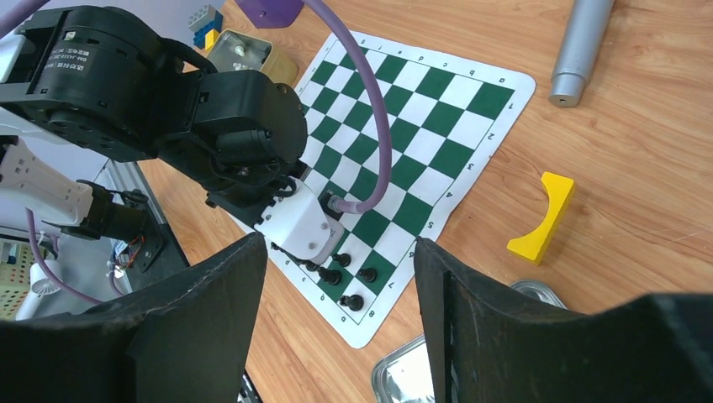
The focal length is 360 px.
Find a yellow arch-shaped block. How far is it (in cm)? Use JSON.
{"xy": [528, 247], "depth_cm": 29.5}
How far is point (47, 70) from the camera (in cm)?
20.0
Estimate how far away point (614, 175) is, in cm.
30.1
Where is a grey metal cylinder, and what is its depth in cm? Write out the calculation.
Location: (588, 17)
Edge pixels: (561, 45), (595, 56)
Span in pixels = sqrt((595 - 561)**2 + (56 - 45)**2) = 36 px
Actual span ~ 3.1 cm
Depth = focal length * actual span / span in pixels = 360 * 3.1 / 36 = 31.0 cm
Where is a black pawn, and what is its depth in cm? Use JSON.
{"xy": [352, 301], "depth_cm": 37.8}
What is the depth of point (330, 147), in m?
0.483
